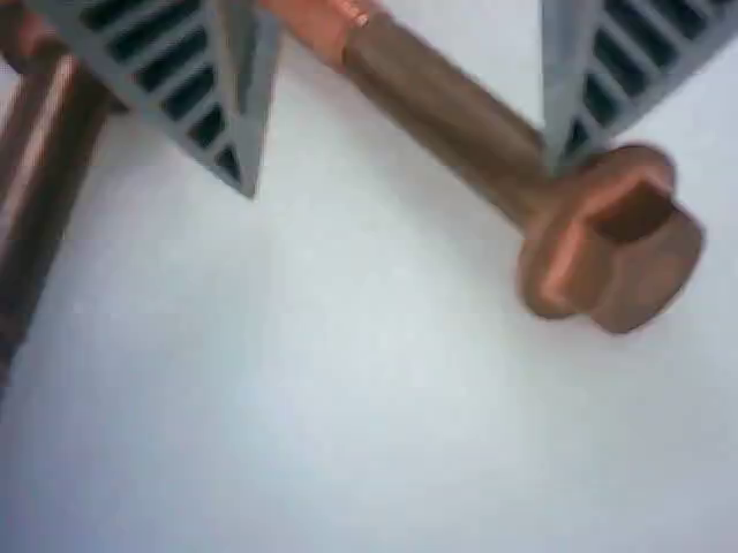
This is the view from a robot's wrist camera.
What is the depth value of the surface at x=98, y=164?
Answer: around 132 millimetres
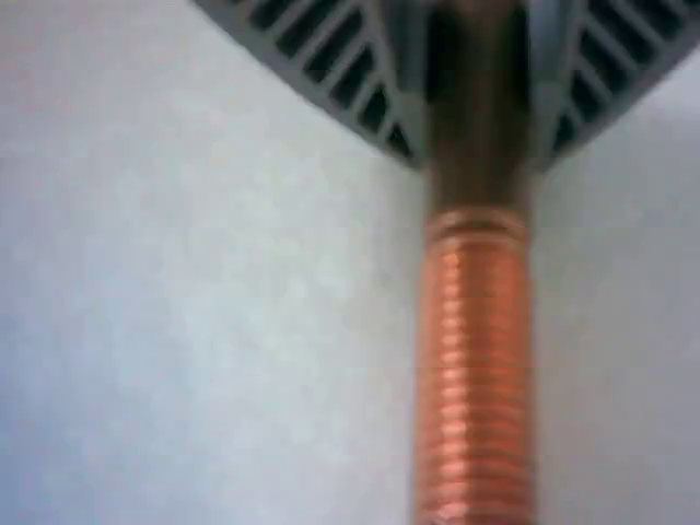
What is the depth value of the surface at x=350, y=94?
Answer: around 78 millimetres
